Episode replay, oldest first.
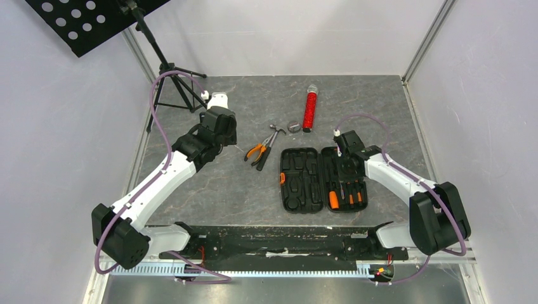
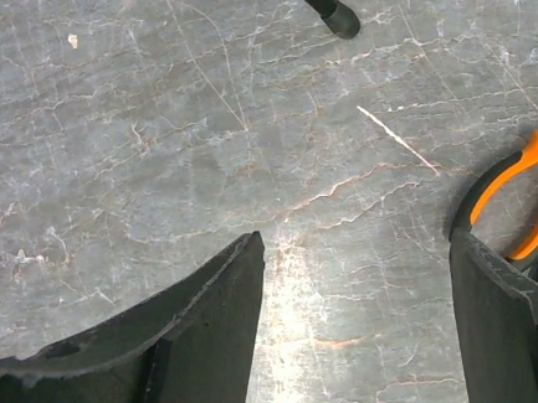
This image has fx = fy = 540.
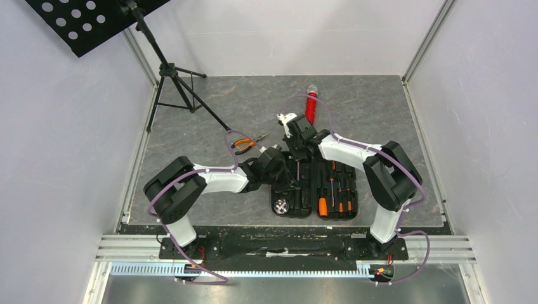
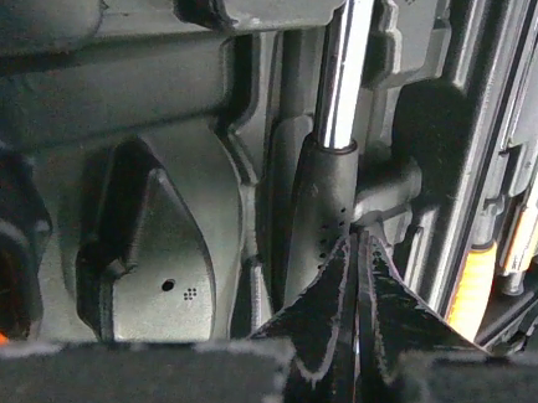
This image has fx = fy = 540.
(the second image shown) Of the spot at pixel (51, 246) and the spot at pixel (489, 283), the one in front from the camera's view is the spot at pixel (489, 283).
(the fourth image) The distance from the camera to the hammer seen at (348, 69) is 4.9 in.
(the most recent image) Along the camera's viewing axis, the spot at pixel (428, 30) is 5.0 in out.
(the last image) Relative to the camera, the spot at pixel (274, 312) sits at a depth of 6.4 in.
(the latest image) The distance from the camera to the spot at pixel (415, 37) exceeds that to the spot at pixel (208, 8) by 1.3 in.
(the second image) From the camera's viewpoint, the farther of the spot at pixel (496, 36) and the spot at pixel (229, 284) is the spot at pixel (496, 36).
